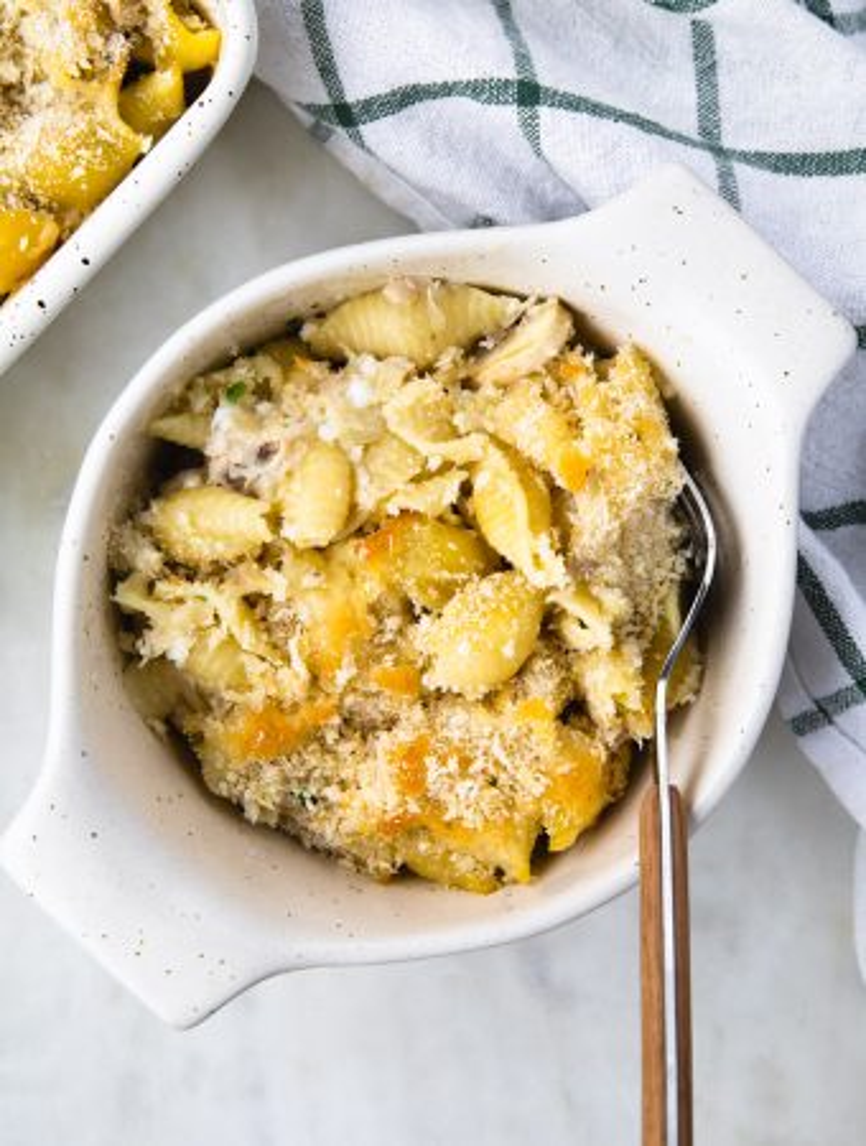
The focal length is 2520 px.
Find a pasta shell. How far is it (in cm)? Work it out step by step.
Position in the image: (411, 322)
Opposite edges: (306, 337), (518, 306)
Size in the image = √((518 − 306)² + (337 − 306)²) = 214 px
True size ≈ 3.7 cm
Depth = focal length × true size ÷ size in the image = 2520 × 3.7 ÷ 214 = 43.6 cm
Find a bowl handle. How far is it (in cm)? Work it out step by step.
Position in the image: (706, 283)
Opposite edges: (587, 212), (841, 365)
Size in the image = √((841 − 587)² + (365 − 212)²) = 297 px
True size ≈ 4.8 cm
Depth = focal length × true size ÷ size in the image = 2520 × 4.8 ÷ 297 = 40.7 cm
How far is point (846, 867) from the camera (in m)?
0.51
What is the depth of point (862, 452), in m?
0.48
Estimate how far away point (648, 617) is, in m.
0.44
